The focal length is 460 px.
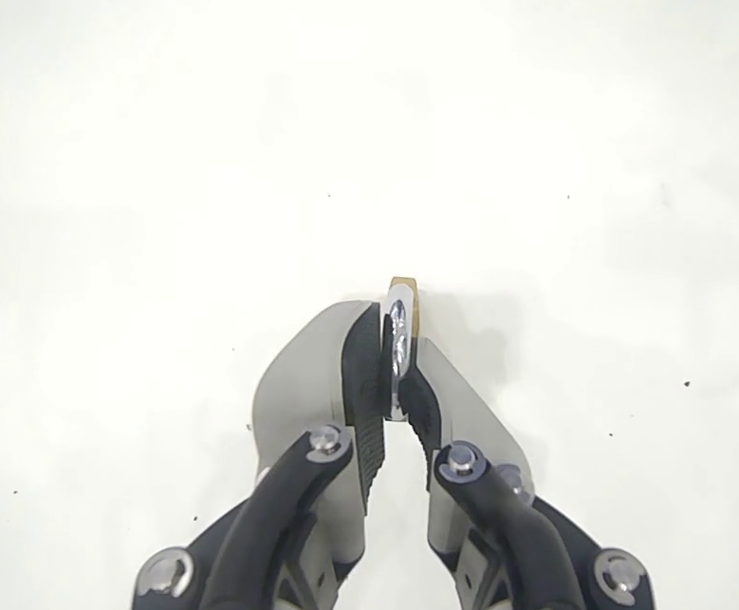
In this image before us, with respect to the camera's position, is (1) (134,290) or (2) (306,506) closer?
(2) (306,506)

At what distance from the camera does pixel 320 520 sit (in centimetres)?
7.7

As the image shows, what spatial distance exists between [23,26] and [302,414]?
225 mm

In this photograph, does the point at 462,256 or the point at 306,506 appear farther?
the point at 462,256

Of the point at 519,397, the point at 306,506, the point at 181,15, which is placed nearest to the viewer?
the point at 306,506

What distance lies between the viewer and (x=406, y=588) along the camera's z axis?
0.577 ft

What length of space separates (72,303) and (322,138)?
125 millimetres

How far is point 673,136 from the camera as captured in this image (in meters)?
0.165

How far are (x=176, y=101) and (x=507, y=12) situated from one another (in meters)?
0.133

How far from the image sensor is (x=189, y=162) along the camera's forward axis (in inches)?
7.49

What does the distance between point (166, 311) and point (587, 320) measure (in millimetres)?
168

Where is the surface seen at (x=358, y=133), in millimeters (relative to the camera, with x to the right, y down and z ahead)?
(-4, -66, 181)

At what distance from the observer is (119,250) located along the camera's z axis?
19.4 centimetres

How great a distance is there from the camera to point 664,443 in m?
0.163

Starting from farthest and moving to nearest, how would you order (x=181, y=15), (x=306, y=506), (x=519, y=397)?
1. (x=181, y=15)
2. (x=519, y=397)
3. (x=306, y=506)

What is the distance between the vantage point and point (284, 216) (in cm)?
18.5

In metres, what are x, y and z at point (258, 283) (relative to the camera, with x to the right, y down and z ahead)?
(-0.044, -0.008, 0.186)

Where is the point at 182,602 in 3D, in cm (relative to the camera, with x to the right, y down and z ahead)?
(-2.9, 4.6, 6.6)

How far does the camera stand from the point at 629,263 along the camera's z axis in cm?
16.6

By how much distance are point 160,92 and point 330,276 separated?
0.101 metres

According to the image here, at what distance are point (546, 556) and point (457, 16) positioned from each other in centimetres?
18.5

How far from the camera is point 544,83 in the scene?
17.2cm

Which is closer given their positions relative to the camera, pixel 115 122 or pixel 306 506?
pixel 306 506
